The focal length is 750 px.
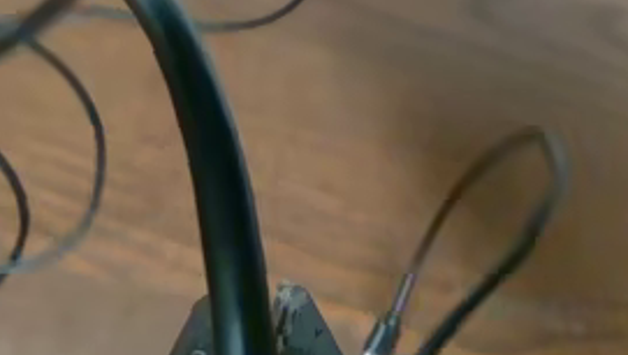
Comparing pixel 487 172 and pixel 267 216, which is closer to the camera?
pixel 267 216

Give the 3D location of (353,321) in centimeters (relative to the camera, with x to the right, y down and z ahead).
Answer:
(2.2, 8.6, 47.7)

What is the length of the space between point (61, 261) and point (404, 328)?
0.703 ft

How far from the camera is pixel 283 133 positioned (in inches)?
19.95

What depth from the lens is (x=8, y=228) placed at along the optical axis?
45.7 cm

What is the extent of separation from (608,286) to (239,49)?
0.936ft

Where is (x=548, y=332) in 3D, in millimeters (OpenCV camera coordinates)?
(142, 94, 496)

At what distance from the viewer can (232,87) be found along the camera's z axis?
20.08 inches

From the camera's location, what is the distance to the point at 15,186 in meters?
0.46

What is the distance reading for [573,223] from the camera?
1.711 ft

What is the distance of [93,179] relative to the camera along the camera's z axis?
47.5 centimetres

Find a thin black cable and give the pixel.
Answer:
(191, 121)

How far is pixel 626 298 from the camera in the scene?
1.678ft

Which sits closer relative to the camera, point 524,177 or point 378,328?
point 378,328

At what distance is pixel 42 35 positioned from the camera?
498mm

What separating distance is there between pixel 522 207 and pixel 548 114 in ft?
0.24

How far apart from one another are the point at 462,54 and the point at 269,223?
0.19 m

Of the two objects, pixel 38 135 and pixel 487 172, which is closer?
pixel 38 135
